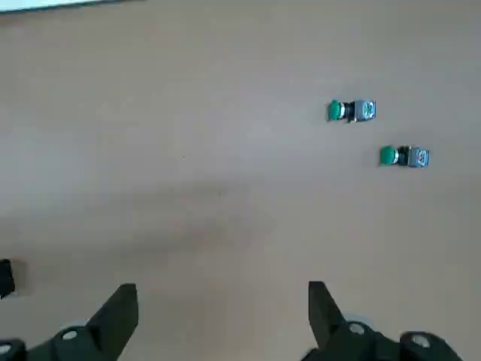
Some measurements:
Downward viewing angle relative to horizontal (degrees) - 85°
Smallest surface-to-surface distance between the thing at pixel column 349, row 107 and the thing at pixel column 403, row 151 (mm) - 104 millimetres
